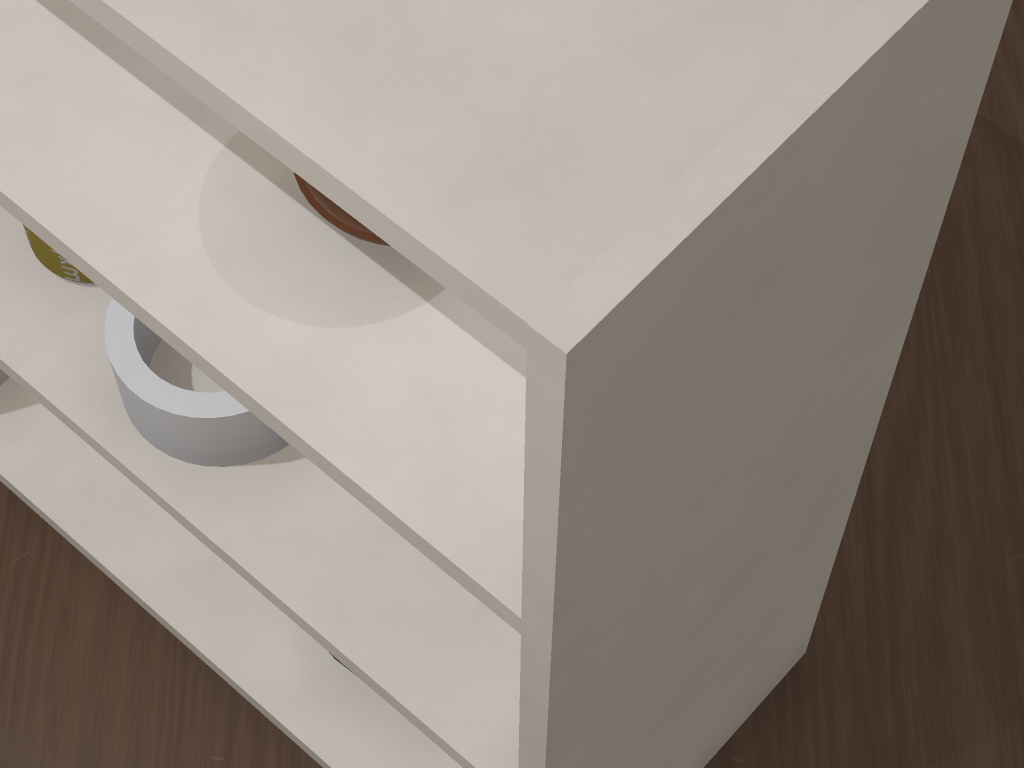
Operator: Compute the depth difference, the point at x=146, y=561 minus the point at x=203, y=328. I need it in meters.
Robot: 0.394m
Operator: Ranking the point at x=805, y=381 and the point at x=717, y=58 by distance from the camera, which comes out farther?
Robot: the point at x=805, y=381
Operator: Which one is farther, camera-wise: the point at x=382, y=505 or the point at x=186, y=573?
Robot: the point at x=186, y=573
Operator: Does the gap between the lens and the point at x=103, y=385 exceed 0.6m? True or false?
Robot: true
